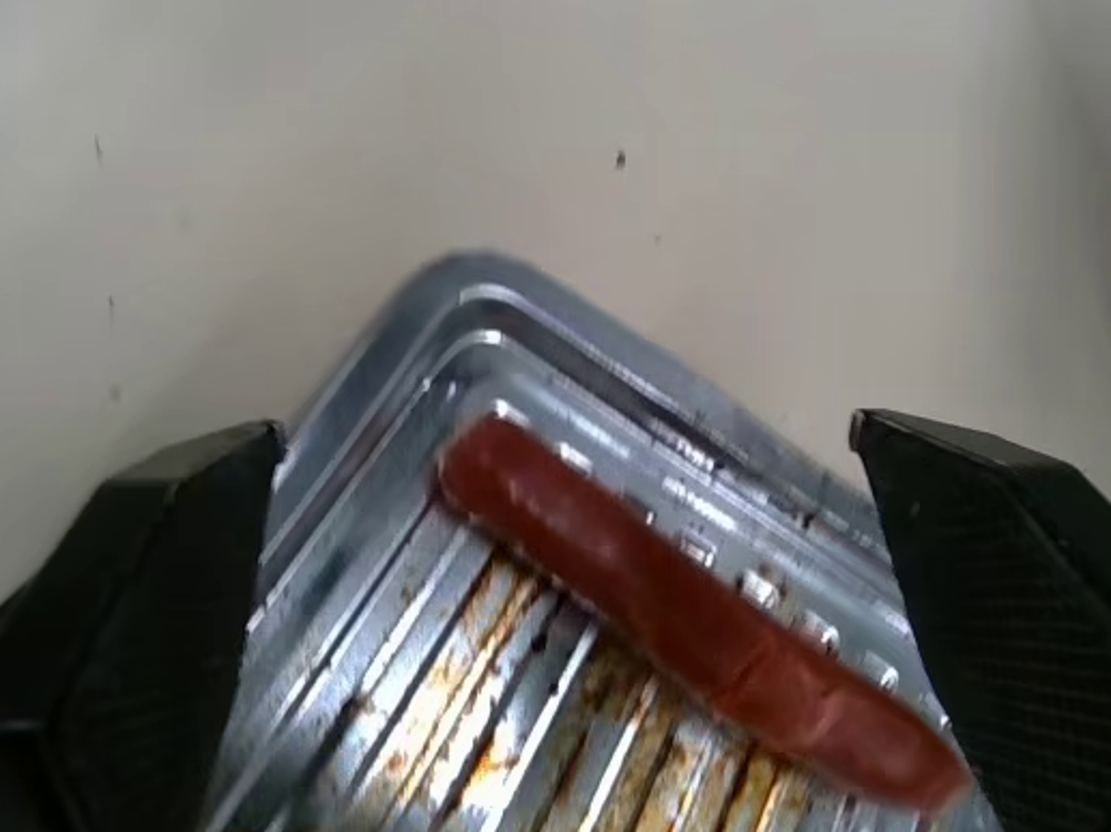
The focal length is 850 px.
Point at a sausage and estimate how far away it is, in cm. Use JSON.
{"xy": [753, 673], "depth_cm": 14.4}
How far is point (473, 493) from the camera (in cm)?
14.5
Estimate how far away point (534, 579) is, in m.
0.152
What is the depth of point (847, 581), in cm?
17.1
